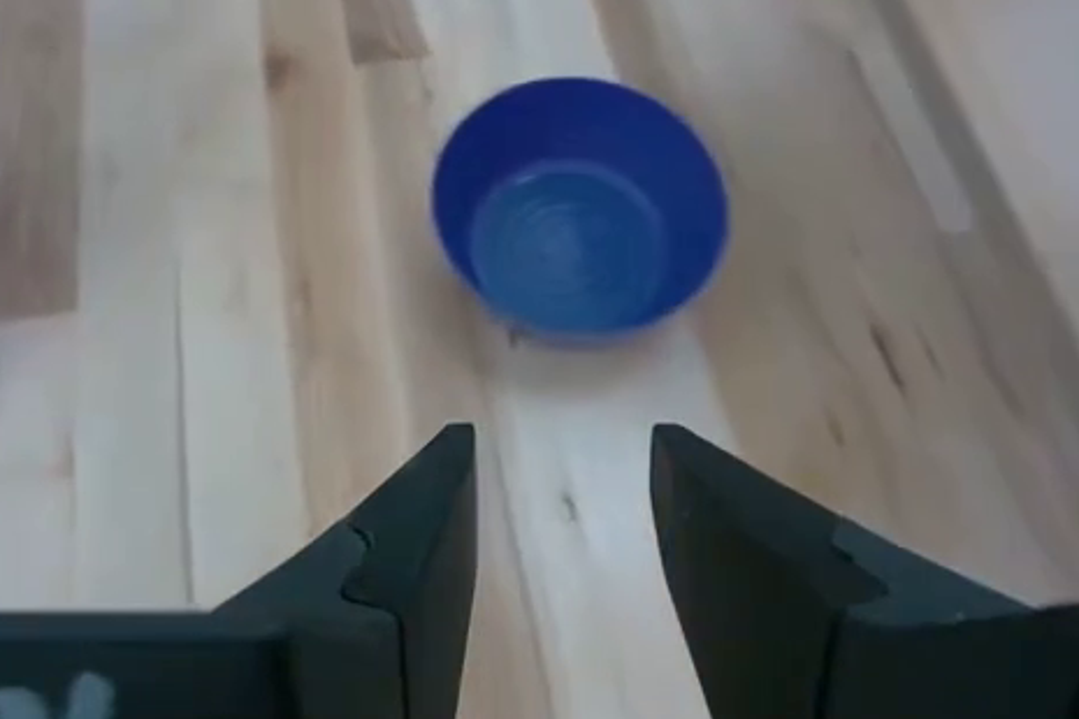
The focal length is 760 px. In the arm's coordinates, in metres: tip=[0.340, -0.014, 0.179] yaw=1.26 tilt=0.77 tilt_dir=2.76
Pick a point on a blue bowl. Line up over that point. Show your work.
Blue bowl: at (578, 198)
Going straight down, the gripper lands at: (491, 567)
Error right in the picture ~ 0.039 m
Error up in the picture ~ 0.161 m
Picture right, in the arm's axes = (cos(yaw), sin(yaw)) = (cos(1.26), sin(1.26)) = (0.306, 0.952)
Picture up, in the arm's axes = (-sin(yaw), cos(yaw)) = (-0.952, 0.306)
Move = error right * picture right + error up * picture up = 0.039 * (0.306, 0.952) + 0.161 * (-0.952, 0.306) = (-0.141, 0.086) m
New position = tip + move = (0.340, -0.014) + (-0.141, 0.086) = (0.199, 0.072) m
Distance to move = sqrt((-0.141)**2 + 0.086**2) = 0.165 m
Lined up before the move (within 0.02 m)? 0.165 >= 0.02, so no
